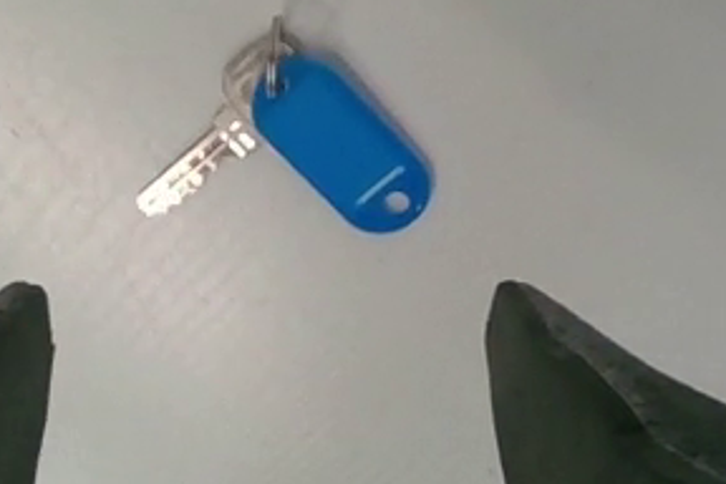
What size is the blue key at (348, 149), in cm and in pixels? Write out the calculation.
Actual span ≈ 4.5 cm
Edge pixels: (278, 78), (417, 218)
Apparent span = √((417 - 278)² + (218 - 78)²) = 197 px
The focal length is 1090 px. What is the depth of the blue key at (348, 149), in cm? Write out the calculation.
Distance from the camera = focal length · actual span / apparent span = 1090 · 4.5 / 197 = 24.9 cm
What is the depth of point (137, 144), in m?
0.248
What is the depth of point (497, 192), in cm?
24.6
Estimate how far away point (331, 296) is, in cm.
25.9
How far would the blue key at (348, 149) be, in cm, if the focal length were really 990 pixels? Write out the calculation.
Distance from the camera = focal length · actual span / apparent span = 990 · 4.5 / 197 = 22.6 cm
